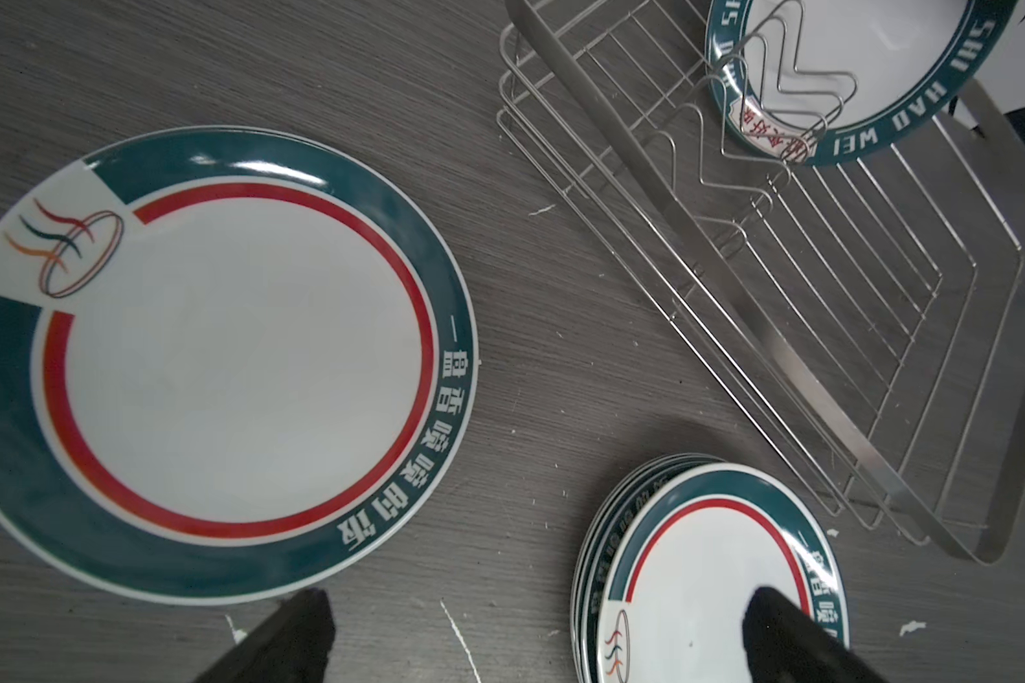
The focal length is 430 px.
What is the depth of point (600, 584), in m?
0.24
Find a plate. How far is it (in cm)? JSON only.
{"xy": [211, 334], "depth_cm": 20.7}
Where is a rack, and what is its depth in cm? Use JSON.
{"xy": [850, 285], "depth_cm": 41.8}
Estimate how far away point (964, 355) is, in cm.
46.4
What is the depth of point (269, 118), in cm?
25.9
